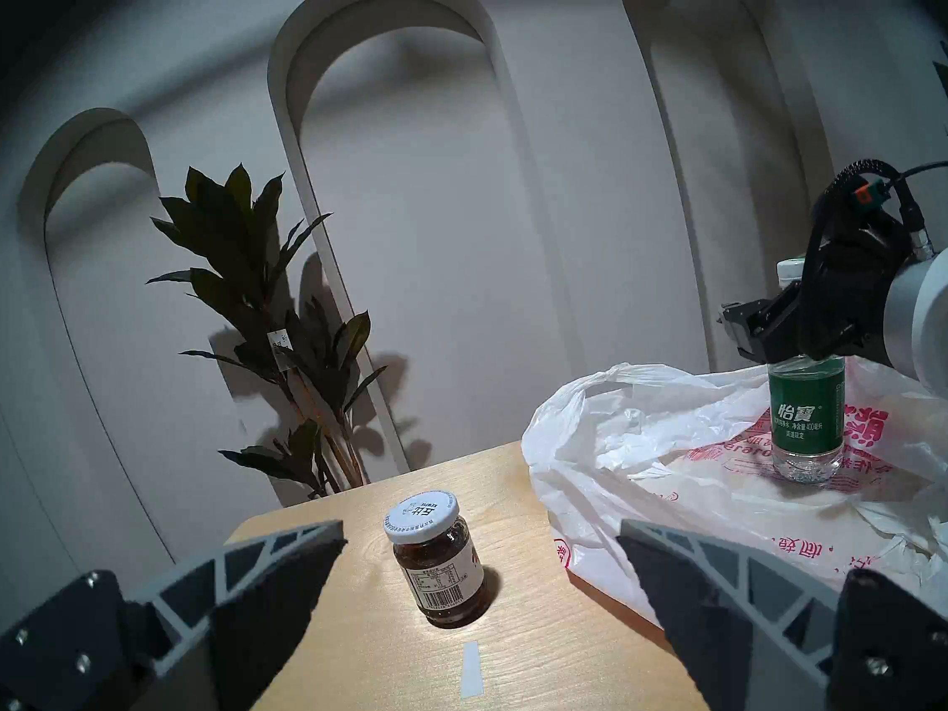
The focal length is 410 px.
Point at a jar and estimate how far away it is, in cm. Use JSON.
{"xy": [428, 531], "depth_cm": 27.1}
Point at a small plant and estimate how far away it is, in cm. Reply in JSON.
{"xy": [216, 223], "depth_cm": 100.4}
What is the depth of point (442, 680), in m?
0.253
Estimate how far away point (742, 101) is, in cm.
147.5
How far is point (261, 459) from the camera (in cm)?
127.3
